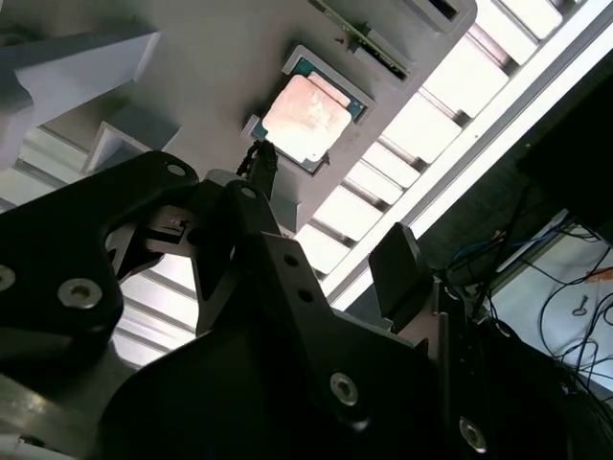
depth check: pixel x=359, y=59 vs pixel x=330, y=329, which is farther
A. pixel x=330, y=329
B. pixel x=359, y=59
B
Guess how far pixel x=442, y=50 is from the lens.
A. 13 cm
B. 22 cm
B
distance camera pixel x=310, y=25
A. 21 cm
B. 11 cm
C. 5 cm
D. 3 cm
A
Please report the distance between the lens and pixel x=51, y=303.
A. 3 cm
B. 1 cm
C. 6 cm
C
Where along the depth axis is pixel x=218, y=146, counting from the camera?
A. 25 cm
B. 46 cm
A
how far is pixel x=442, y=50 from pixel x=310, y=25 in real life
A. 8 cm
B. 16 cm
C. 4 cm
A
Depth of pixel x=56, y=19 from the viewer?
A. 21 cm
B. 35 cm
A
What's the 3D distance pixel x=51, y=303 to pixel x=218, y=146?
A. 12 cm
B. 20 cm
B
